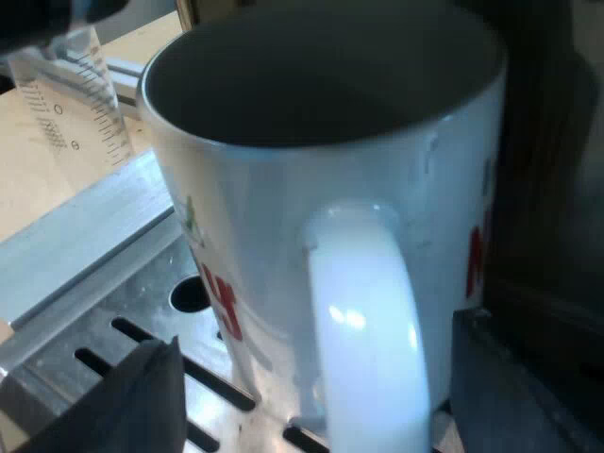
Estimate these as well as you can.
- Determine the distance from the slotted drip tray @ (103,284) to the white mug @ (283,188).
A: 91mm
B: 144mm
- B: 144mm
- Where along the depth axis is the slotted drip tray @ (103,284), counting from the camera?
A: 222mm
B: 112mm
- A: 222mm
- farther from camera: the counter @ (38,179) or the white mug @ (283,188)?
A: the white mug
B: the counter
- B: the counter
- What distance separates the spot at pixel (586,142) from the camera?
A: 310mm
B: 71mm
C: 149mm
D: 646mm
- C: 149mm
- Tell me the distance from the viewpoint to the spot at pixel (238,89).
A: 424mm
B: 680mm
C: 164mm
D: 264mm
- C: 164mm
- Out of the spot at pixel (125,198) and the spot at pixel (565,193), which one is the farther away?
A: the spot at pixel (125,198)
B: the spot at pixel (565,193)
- A: the spot at pixel (125,198)
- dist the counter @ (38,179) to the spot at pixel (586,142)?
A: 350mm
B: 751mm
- A: 350mm
